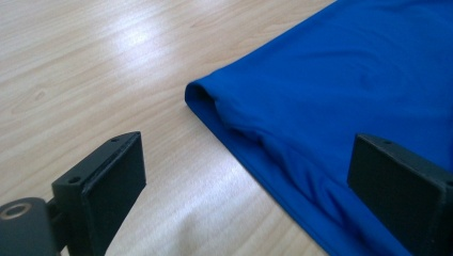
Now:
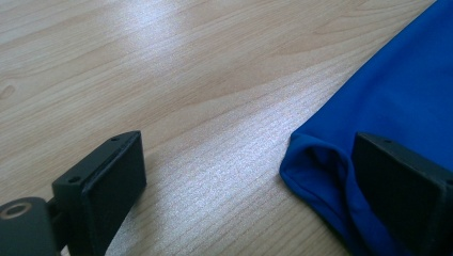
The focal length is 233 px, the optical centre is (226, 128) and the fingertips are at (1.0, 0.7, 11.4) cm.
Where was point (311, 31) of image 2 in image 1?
[228, 48]
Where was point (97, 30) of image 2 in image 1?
[102, 52]
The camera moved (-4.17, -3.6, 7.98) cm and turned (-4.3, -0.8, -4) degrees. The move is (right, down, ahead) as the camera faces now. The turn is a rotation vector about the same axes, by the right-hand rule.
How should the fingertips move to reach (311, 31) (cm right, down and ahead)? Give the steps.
Match in image 1: (228, 48)
Lens distortion: small
With the camera's turn undone = (228, 48) rotated by (4.3, 0.8, 4) degrees = (238, 28)
Shift in x = 238 − 311 = -73 px
Pixels from centre = 238 − 226 = 12 px
Depth = (focal length × move right − pixels from centre × move ahead) ÷ shift = (233 × (-4.17) − 12 × 7.98) ÷ (-73) = (-971.61 − 95.76) ÷ (-73) = -1067.37 ÷ (-73) = 14.6 cm
Right of the camera = (x − centre x) × depth ÷ focal length = (311 − 226) × 14.6 ÷ 233 = 5.3 cm
Down from the camera = (y − centre y) × depth ÷ focal length = (31 − 128) × 14.6 ÷ 233 = -6.1 cm
From the fingertips = (right, down, depth) − fingertips = (5.3, -6.1, 14.6) − (1.0, 0.7, 11.4) = (4.3, -6.8, 3.2) cm
Between the fingers? no
